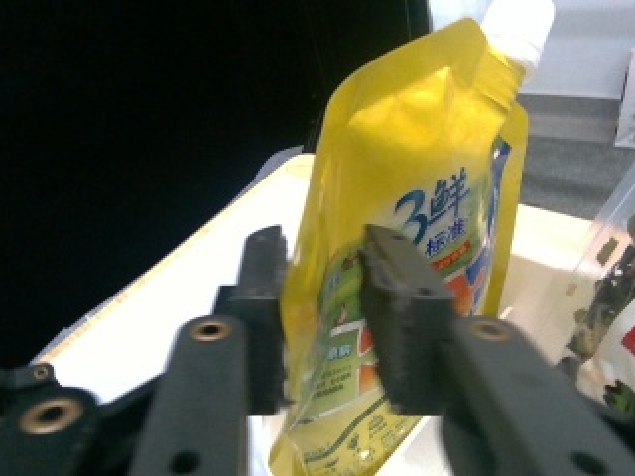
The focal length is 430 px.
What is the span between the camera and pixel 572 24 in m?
1.307

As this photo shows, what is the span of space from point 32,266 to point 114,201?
0.830 feet

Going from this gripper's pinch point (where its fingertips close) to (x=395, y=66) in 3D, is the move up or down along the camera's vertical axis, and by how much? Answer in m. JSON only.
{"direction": "up", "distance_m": 0.044}

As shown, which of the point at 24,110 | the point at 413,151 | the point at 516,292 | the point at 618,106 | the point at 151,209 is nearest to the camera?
the point at 413,151

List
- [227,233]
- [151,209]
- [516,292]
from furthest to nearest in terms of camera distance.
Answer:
[151,209], [227,233], [516,292]

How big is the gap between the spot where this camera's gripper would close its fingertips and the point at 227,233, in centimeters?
33.4

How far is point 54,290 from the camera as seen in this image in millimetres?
1068

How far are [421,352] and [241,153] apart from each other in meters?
1.338

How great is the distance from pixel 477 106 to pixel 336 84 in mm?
1259

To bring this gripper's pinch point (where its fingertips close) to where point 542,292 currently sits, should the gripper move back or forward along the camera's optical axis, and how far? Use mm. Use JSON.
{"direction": "forward", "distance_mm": 84}

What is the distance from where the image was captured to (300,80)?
4.402 feet

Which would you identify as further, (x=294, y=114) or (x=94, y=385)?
(x=294, y=114)

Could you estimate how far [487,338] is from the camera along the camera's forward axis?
0.070m

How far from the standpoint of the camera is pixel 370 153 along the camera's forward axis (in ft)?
0.319

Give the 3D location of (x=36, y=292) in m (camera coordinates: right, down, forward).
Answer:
(-0.710, 0.138, 1.037)

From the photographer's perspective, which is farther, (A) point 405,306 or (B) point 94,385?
(B) point 94,385

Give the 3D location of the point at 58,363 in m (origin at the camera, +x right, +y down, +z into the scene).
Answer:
(-0.222, 0.108, 0.352)

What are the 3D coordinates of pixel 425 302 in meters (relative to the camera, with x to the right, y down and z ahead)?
(0.019, 0.011, 0.076)

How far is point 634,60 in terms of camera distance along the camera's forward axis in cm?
122.2

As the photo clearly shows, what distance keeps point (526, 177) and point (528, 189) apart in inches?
2.20

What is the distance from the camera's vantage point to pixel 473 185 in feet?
0.410

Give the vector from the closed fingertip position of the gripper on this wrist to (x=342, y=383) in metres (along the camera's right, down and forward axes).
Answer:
(0.007, 0.037, 0.018)

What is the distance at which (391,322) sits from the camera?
8.0 cm

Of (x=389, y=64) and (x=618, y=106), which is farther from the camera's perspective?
(x=618, y=106)

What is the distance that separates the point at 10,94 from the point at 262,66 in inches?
25.85

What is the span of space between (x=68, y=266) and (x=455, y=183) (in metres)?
1.179

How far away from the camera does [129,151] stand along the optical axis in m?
1.094
